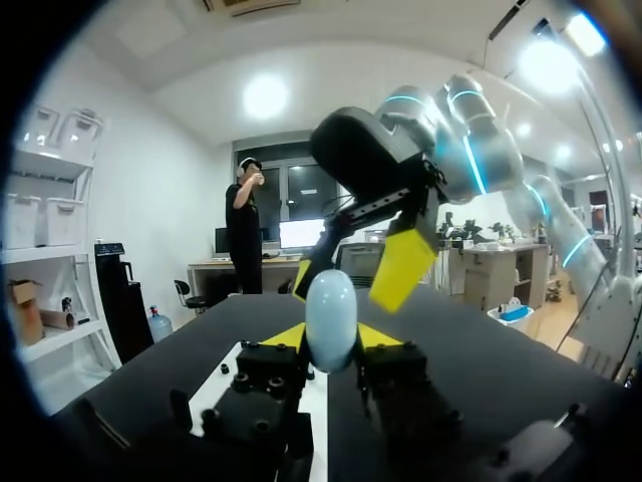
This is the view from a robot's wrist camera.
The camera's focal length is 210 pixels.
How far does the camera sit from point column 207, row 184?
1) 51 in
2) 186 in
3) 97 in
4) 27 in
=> 3) 97 in
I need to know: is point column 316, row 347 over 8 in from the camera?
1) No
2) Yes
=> 1) No
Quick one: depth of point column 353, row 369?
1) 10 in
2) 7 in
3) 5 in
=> 1) 10 in
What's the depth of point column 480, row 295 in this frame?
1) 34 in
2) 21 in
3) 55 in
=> 3) 55 in
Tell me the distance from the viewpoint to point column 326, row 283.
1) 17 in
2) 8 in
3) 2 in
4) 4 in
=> 4) 4 in
